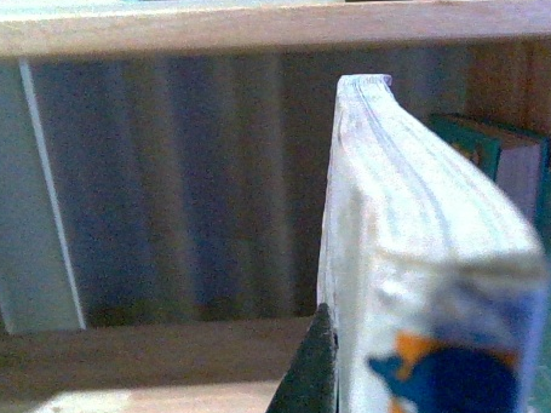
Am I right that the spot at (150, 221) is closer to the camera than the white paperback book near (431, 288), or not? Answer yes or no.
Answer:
no
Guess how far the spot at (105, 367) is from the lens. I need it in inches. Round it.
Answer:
around 22in
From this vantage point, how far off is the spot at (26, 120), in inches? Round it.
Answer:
around 25in
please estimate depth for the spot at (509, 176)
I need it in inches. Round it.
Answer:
around 14in
